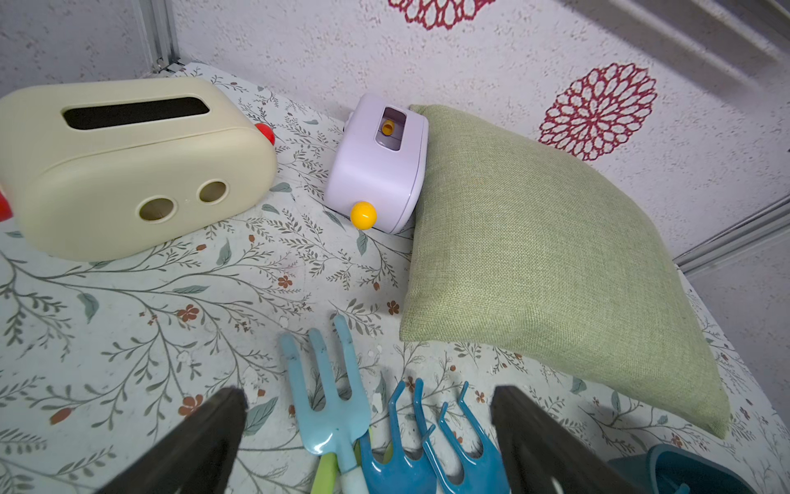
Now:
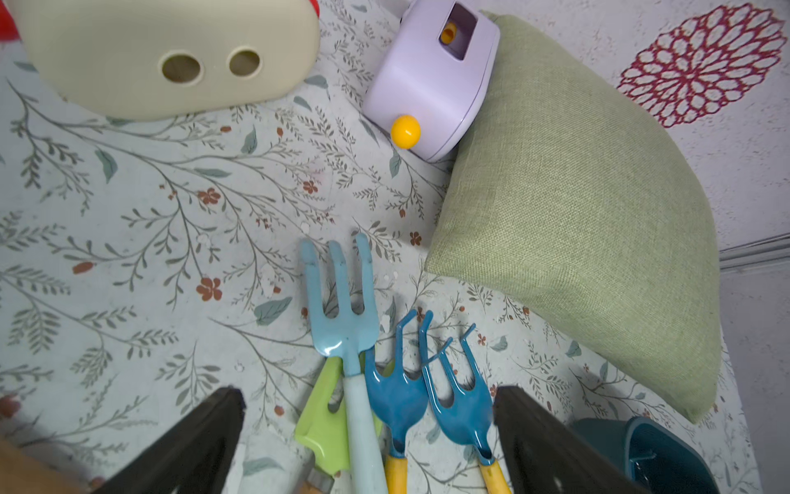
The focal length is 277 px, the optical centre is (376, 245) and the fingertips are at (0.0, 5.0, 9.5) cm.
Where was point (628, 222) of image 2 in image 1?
[574, 253]
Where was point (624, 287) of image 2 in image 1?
[591, 313]
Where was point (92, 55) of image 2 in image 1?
[77, 217]
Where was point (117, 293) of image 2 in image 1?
[95, 436]
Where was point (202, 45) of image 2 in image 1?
[174, 187]
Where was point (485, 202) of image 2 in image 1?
[442, 263]
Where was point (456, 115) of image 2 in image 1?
[404, 192]
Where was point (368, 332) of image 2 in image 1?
[359, 416]
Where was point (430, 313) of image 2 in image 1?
[420, 381]
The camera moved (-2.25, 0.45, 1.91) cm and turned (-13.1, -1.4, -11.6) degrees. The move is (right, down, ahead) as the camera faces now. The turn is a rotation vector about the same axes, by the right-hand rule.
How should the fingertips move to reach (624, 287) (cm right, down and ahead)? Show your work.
Match in image 1: (591, 313)
Lens distortion: small
Without the rotation = (591, 313) rotated by (13.1, 1.4, 11.6) degrees = (580, 290)
Shift in x = 580 − 624 = -44 px
Pixels from centre = 580 − 376 = 204 px
Depth = (focal length × move right − pixels from centre × move ahead) / shift = (277 × (-2.25) − 204 × 1.91) / (-44) = (-623.25 − 389.64) / (-44) = -1012.89 / (-44) = 23.0 cm
Right of the camera ≈ 20.8 cm
Down from the camera ≈ 3.3 cm
Offset = (right, down, depth) − fingertips = (20.8, 3.3, 23.0) − (0.0, 5.0, 9.5) = (20.8, -1.7, 13.5) cm
If I closed now, would that point be between the fingertips? no
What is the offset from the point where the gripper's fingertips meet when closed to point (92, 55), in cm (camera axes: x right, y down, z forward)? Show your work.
Match in image 1: (77, 217)
Lens distortion: small, but non-square pixels can throw off triangulation
Depth ≈ 16.5 cm
Right of the camera ≈ -17.0 cm
Down from the camera ≈ -10.7 cm
Offset = (right, down, depth) − fingertips = (-17.0, -10.7, 16.5) − (0.0, 5.0, 9.5) = (-17.0, -15.7, 7.0) cm
If I closed now, would that point be between the fingertips? no
